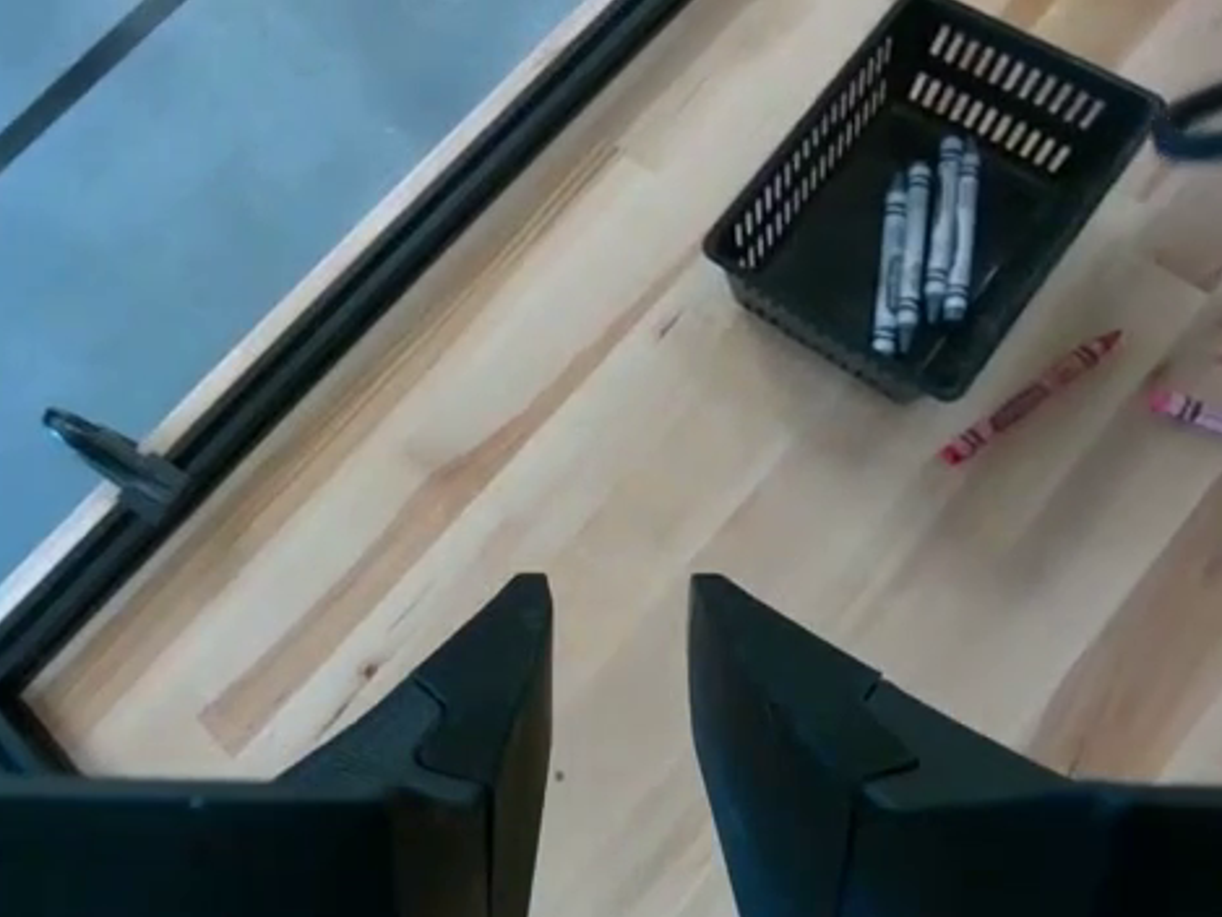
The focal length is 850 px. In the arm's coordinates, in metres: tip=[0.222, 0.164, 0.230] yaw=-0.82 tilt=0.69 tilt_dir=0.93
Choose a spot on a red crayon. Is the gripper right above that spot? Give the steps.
Red crayon: at (1079, 360)
Going straight down, the gripper lands at: (666, 714)
Error right in the image ≈ 0.178 m
Error up in the image ≈ 0.139 m
Image right, in the arm's axes = (cos(yaw), sin(yaw)) = (cos(-0.82), sin(-0.82)) = (0.682, -0.731)
Image up, in the arm's axes = (-sin(yaw), cos(yaw)) = (0.731, 0.682)
Move = error right × image right + error up × image up = 0.178 × (0.682, -0.731) + 0.139 × (0.731, 0.682) = (0.223, -0.035) m
New position = tip + move = (0.222, 0.164) + (0.223, -0.035) = (0.445, 0.129) m
Distance to move = √(0.223² + (-0.035)²) = 0.226 m
Lined up (within 0.02 m)? 0.226 ≥ 0.02, so no
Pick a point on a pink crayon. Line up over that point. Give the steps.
Pink crayon: at (1179, 407)
Going straight down, the gripper lands at: (666, 714)
Error right in the image ≈ 0.211 m
Error up in the image ≈ 0.116 m
Image right, in the arm's axes = (cos(yaw), sin(yaw)) = (cos(-0.82), sin(-0.82)) = (0.682, -0.731)
Image up, in the arm's axes = (-sin(yaw), cos(yaw)) = (0.731, 0.682)
Move = error right × image right + error up × image up = 0.211 × (0.682, -0.731) + 0.116 × (0.731, 0.682) = (0.229, -0.075) m
New position = tip + move = (0.222, 0.164) + (0.229, -0.075) = (0.451, 0.089) m
Distance to move = √(0.229² + (-0.075)²) = 0.241 m
Lined up before moving (within 0.02 m)? 0.241 ≥ 0.02, so no
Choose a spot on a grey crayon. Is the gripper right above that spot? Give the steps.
Grey crayon: at (957, 293)
Going straight down, the gripper lands at: (666, 714)
Error right in the image ≈ 0.131 m
Error up in the image ≈ 0.169 m
Image right, in the arm's axes = (cos(yaw), sin(yaw)) = (cos(-0.82), sin(-0.82)) = (0.682, -0.731)
Image up, in the arm's axes = (-sin(yaw), cos(yaw)) = (0.731, 0.682)
Move = error right × image right + error up × image up = 0.131 × (0.682, -0.731) + 0.169 × (0.731, 0.682) = (0.213, 0.019) m
New position = tip + move = (0.222, 0.164) + (0.213, 0.019) = (0.435, 0.183) m
Distance to move = √(0.213² + 0.019²) = 0.214 m
Lined up (within 0.02 m)? 0.214 ≥ 0.02, so no
